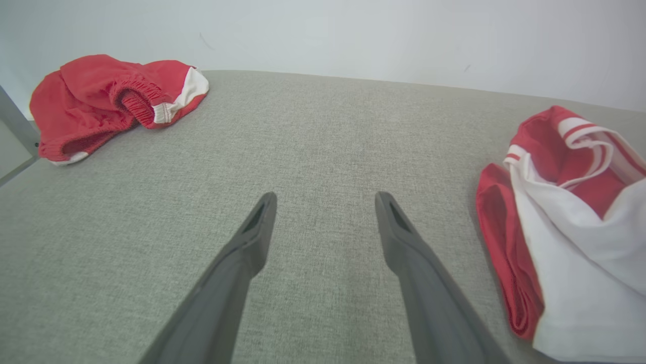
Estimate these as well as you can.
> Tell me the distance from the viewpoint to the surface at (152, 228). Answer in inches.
The surface at (152, 228) sits about 7.2 inches away.
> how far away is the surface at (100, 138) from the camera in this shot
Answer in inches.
Roughly 10.1 inches from the viewpoint.
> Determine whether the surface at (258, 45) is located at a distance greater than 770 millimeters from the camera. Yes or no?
no
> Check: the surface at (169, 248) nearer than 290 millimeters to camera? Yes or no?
yes
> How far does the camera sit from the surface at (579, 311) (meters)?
Approximately 0.122 meters.
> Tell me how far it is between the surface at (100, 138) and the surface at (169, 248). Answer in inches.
Straight line: 7.2 inches.
